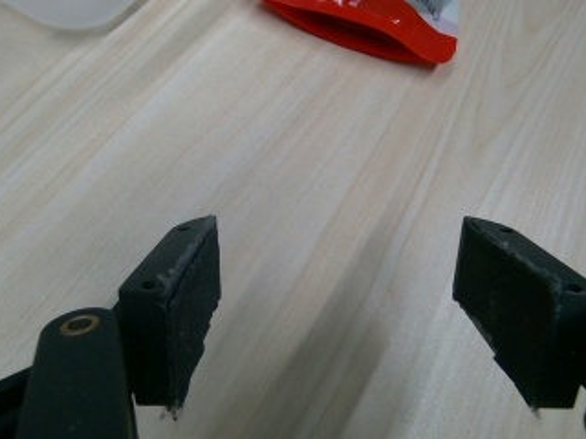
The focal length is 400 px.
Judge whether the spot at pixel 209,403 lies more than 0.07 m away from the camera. yep
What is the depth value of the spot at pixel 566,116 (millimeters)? 174
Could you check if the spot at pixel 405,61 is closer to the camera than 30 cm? yep
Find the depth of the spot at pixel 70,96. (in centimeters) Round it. 15
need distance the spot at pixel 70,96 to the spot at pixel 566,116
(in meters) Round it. 0.21
